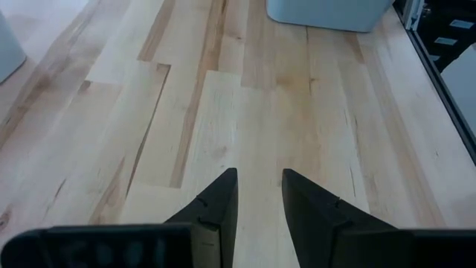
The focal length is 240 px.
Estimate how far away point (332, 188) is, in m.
0.233
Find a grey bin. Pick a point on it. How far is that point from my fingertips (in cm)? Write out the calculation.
Where the fingertips would meet: pixel (262, 178), depth ≈ 11.0 cm
Grey bin: pixel (347, 15), depth ≈ 36.5 cm
Forward = object depth − fingertip depth = 36.5 − 11.0 = 25.5 cm
Right of the fingertips ≈ 15.4 cm
Down from the fingertips ≈ -20.4 cm
Straight-line distance = √(forward² + right² + down²) = √(25.5² + 15.4² + (-20.4)²) = 36.1 cm
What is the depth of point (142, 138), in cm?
23.7
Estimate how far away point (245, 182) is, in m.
0.225
